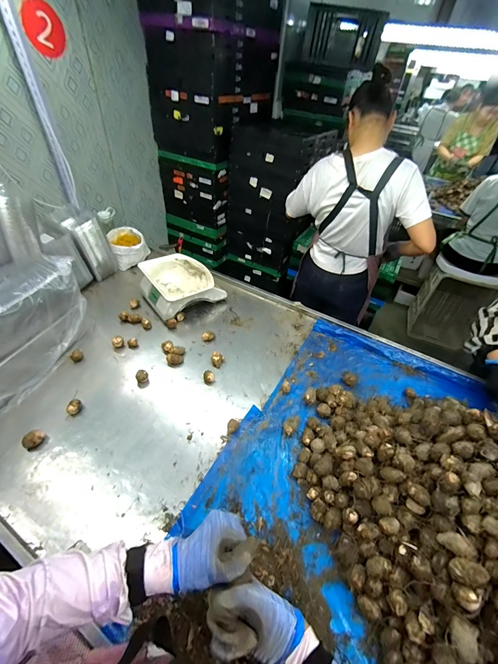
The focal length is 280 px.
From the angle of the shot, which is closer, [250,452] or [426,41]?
[250,452]

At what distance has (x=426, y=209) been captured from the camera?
1.003 metres

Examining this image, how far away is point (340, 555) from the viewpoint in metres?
0.605

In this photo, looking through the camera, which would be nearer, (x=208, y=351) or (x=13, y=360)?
(x=13, y=360)

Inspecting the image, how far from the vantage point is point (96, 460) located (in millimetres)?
724

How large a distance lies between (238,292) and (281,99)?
1264mm

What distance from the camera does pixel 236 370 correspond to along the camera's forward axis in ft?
3.175

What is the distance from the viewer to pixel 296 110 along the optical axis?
65.66 inches

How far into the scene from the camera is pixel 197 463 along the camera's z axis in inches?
29.06

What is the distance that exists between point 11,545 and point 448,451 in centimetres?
95.8

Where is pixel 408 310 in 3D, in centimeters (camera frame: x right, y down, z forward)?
(135.0, -18.7, 241.4)

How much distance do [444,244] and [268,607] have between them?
7.720 feet

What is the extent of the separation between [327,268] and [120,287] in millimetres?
932

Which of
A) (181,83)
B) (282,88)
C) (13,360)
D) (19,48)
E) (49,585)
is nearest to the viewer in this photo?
(49,585)

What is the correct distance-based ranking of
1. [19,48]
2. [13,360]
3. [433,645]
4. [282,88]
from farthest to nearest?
[282,88]
[19,48]
[13,360]
[433,645]

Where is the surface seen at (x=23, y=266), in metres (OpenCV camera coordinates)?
(-0.668, -0.193, 0.842)

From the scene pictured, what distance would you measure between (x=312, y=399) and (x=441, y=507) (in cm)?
38.6

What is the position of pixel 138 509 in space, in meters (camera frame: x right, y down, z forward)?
(-0.254, 0.407, 0.654)

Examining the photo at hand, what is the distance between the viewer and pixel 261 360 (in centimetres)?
100.4

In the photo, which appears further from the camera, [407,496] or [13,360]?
[13,360]

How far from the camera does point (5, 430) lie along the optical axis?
0.775m

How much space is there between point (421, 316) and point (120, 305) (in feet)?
7.558

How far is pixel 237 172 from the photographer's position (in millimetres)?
1457
